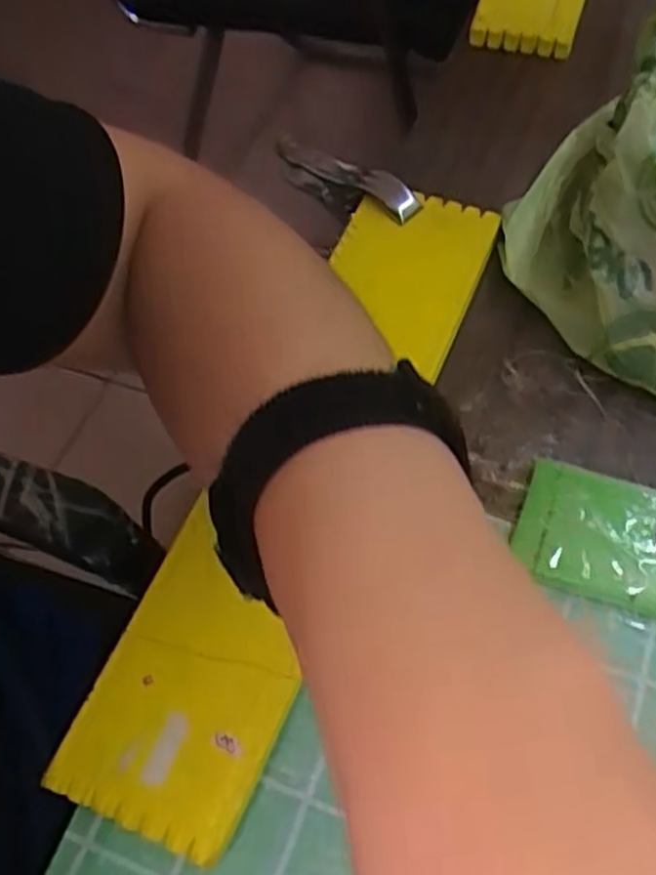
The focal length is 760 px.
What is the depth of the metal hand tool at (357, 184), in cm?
46.6
